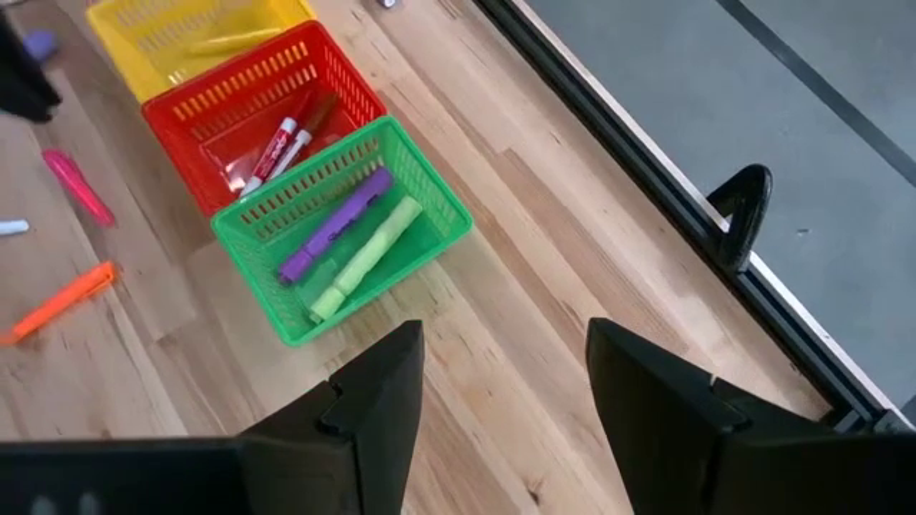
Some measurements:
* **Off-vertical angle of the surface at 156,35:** 13°
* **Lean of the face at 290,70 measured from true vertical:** 9°
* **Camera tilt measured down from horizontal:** 72°
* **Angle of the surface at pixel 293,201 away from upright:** 11°
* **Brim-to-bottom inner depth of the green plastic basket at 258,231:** 54 millimeters
